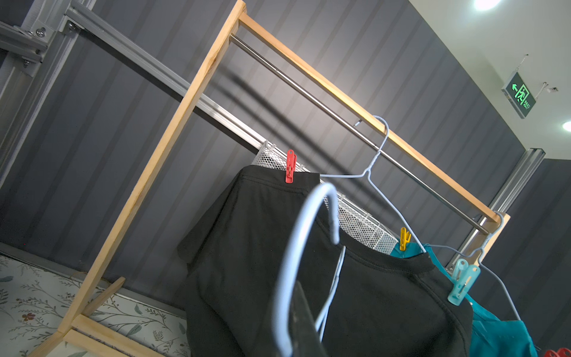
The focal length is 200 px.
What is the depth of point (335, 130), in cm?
52.5
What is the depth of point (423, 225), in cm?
65.2
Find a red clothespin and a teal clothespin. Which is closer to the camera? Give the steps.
Red clothespin: pixel (292, 158), depth ≈ 35.1 cm
Teal clothespin: pixel (464, 274), depth ≈ 25.6 cm
Depths: 25.6 < 35.1
Closer to the camera: teal clothespin
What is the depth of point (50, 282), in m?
0.397
